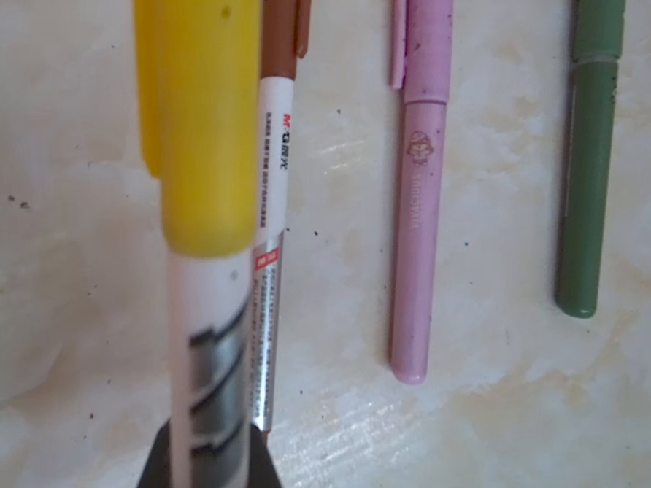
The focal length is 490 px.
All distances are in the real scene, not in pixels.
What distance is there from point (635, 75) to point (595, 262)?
0.070 meters

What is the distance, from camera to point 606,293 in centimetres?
20.6

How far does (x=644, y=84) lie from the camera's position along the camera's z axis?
20.8cm

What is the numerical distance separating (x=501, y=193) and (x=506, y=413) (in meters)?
0.068

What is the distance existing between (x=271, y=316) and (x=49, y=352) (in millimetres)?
63

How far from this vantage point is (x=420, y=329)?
0.537 feet

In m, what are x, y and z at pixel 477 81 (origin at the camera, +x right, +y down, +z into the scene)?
(0.049, -0.053, 0.178)

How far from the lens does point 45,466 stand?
0.129 metres

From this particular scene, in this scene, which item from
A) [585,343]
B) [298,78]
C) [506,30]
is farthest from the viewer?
[585,343]

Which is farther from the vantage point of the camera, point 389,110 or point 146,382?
point 389,110

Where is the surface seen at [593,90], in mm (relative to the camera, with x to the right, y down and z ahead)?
(87, -50, 186)

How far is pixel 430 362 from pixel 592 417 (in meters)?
0.066

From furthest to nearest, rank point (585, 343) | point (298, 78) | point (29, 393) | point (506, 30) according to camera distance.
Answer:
1. point (585, 343)
2. point (506, 30)
3. point (298, 78)
4. point (29, 393)

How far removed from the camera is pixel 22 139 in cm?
11.8

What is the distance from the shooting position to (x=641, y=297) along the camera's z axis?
0.698ft

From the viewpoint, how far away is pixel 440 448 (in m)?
0.181

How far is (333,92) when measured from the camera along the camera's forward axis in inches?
6.14

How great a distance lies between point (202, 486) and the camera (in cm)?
6.4

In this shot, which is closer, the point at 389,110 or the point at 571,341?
the point at 389,110

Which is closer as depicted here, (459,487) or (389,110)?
(389,110)

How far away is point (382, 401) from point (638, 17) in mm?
162

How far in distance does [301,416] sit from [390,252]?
5.5 cm

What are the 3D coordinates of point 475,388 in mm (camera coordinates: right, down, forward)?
(45, 42, 186)
